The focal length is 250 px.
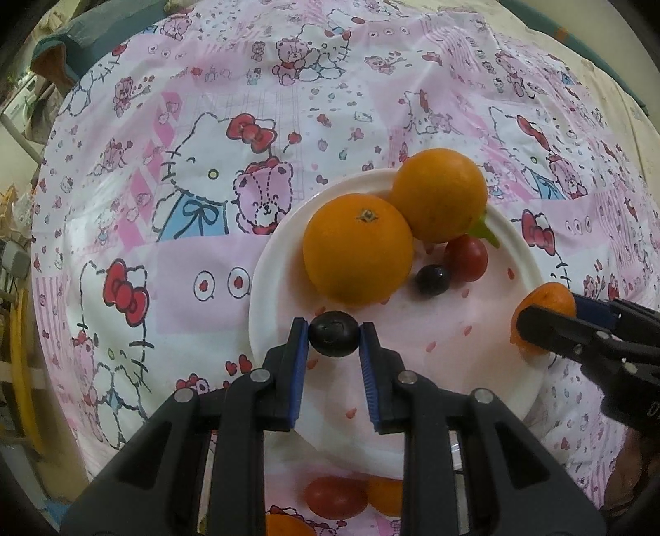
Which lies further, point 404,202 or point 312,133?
point 312,133

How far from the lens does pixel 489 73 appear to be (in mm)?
228

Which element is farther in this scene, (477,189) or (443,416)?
(477,189)

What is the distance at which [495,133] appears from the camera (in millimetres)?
211

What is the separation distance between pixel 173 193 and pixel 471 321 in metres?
0.23

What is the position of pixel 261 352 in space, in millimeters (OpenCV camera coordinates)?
(-35, 44, 119)

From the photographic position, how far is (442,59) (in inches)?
8.35

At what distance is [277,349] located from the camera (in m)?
0.10

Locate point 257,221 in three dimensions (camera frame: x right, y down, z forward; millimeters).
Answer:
(-48, -28, 160)

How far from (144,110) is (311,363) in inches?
10.94

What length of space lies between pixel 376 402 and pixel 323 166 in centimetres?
15.8

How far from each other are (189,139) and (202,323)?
0.515ft

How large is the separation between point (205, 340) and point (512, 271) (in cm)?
21.4

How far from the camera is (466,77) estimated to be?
23.5 cm

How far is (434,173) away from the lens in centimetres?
12.5

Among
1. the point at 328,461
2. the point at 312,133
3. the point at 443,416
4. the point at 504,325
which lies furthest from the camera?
the point at 312,133

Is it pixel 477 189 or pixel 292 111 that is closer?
pixel 477 189

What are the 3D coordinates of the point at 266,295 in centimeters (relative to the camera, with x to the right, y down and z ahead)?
(-3.5, 1.6, 13.5)

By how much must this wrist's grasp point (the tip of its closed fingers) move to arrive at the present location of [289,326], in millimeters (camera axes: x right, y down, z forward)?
(-23, 0, 7)

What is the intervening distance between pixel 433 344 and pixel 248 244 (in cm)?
13.4

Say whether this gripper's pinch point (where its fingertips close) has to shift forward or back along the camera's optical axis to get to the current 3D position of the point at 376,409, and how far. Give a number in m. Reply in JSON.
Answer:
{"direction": "back", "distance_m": 0.062}

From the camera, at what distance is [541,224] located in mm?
170

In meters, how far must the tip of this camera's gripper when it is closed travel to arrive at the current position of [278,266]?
0.05

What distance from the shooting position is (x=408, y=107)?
7.56 inches

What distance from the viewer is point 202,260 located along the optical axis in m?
0.14

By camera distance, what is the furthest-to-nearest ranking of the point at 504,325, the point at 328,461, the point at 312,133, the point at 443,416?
the point at 312,133 → the point at 504,325 → the point at 328,461 → the point at 443,416

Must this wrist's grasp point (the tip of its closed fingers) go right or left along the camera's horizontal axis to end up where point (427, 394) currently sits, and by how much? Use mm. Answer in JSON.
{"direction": "right", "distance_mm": 30}
